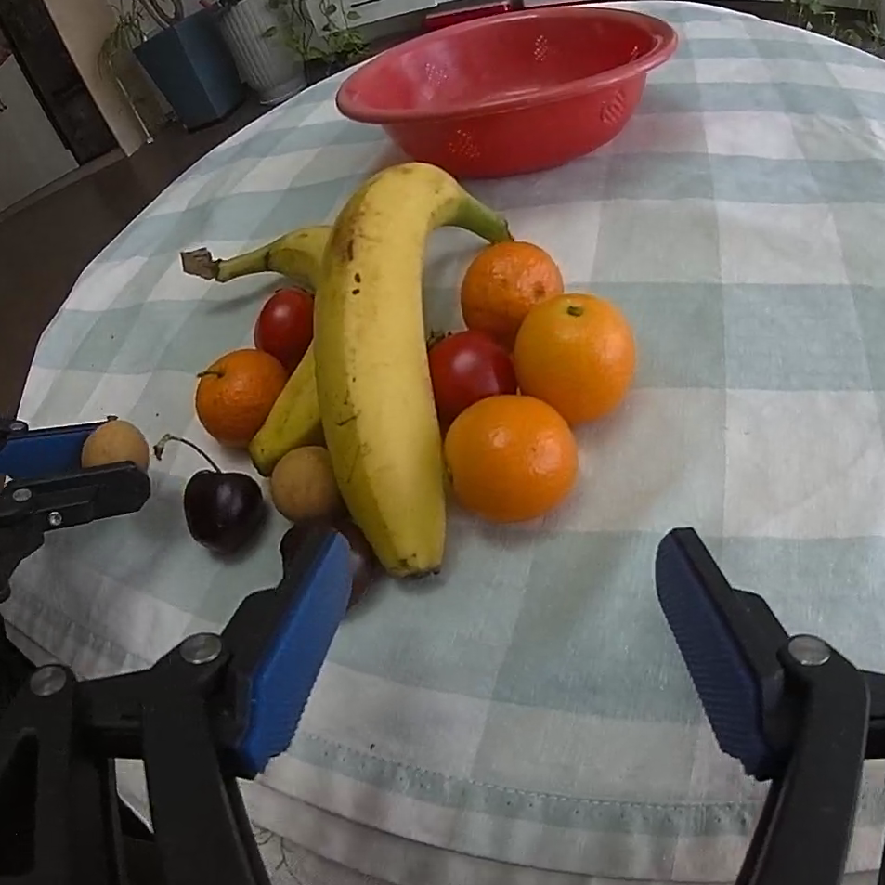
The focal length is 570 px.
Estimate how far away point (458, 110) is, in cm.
22.0
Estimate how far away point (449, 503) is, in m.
0.170
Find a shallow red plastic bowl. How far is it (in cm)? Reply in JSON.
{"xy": [463, 125], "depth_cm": 23.3}
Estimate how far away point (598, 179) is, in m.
0.264
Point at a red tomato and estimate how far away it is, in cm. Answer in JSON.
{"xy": [469, 364], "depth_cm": 17.6}
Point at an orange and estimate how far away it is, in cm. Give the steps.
Pixel: (510, 452)
Endpoints: (446, 458), (577, 458)
Span in the image = 577 − 446 = 131 px
True span ≈ 3.5 cm
Depth = focal length × true span / span in the image = 570 × 3.5 / 131 = 15.2 cm
